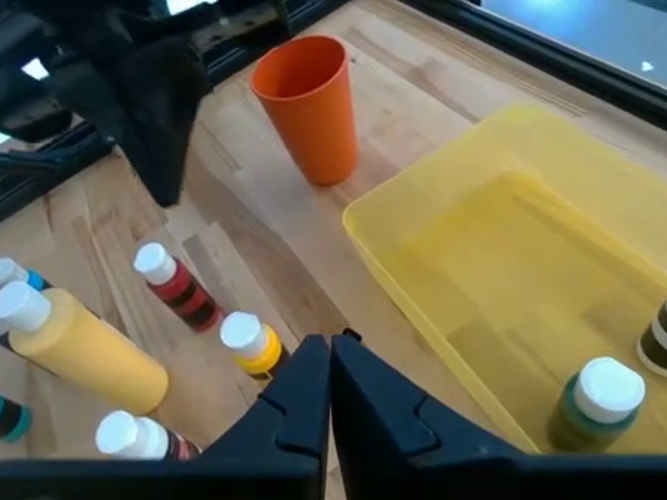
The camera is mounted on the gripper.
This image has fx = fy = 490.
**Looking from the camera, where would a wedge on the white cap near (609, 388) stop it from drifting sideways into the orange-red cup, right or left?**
Left.

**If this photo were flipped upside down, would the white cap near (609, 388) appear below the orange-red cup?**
No.

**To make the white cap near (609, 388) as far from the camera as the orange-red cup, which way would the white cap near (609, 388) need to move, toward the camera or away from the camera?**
Away from the camera.

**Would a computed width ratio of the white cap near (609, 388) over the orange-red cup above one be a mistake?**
Yes.

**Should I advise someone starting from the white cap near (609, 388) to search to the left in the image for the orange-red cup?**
Yes.

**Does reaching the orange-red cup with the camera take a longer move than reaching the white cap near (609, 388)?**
Yes.

